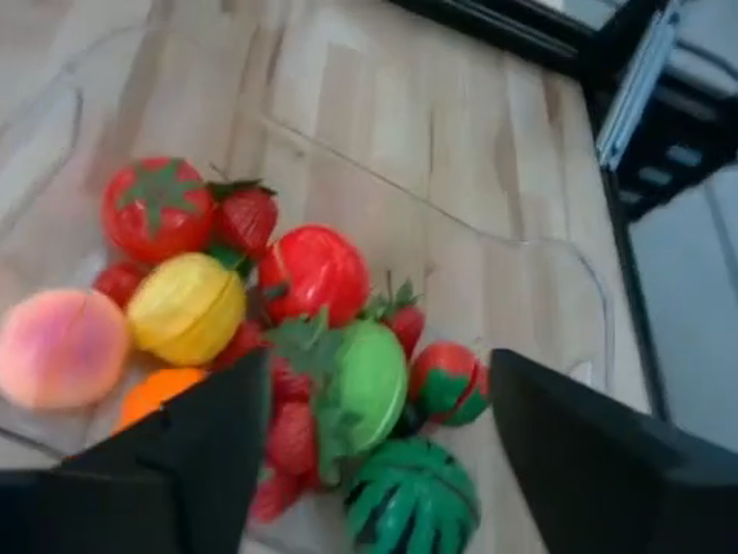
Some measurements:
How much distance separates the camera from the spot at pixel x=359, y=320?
26.6 centimetres.

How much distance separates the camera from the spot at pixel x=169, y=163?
24.1 centimetres.

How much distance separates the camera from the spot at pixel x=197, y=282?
22.4 centimetres.

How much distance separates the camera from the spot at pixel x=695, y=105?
57.3 centimetres.

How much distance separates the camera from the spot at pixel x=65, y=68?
29.5 centimetres.

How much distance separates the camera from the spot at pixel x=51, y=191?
26.1 centimetres.

